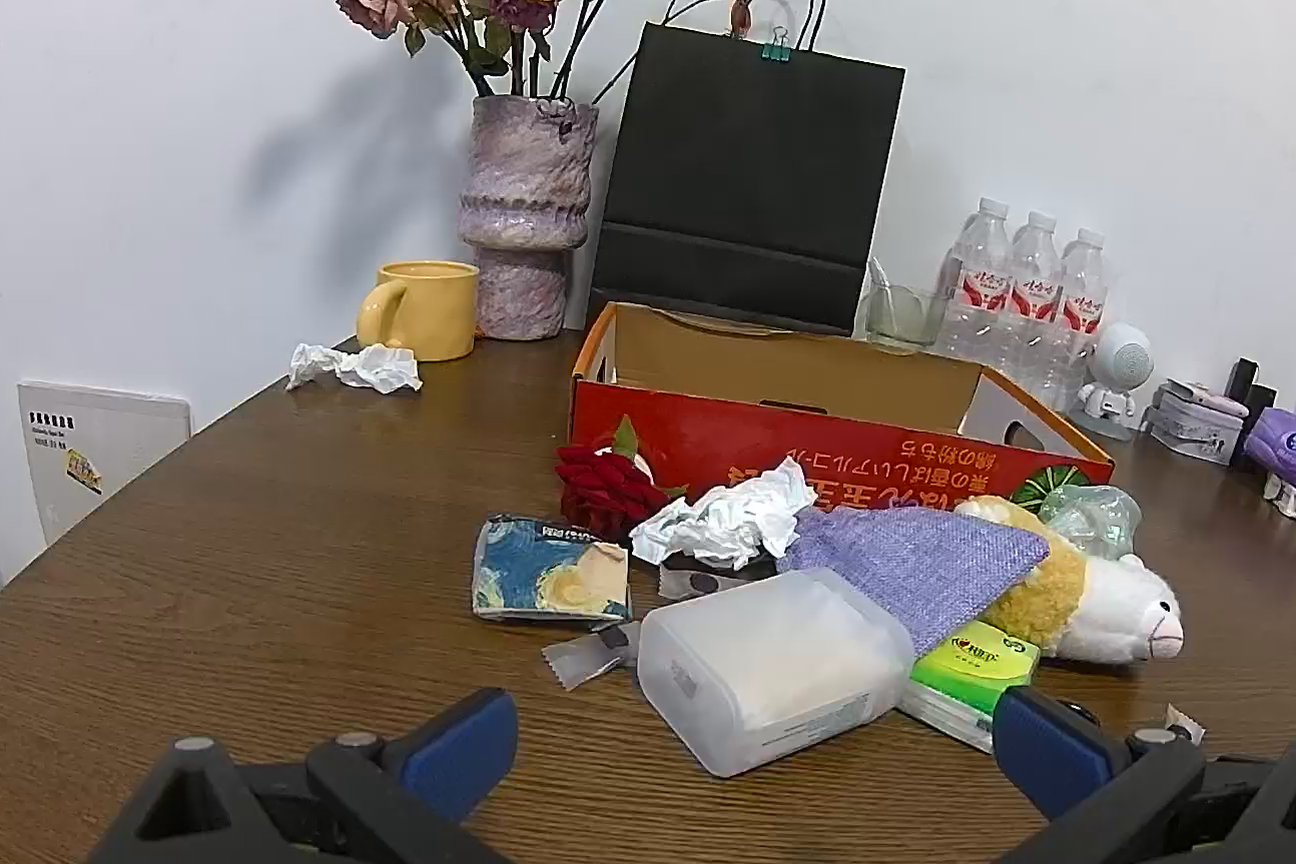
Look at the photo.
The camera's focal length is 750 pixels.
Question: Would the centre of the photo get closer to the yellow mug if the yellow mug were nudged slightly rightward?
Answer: yes

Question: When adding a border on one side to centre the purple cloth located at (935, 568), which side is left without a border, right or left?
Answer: left

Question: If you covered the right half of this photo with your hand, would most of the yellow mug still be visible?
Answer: yes

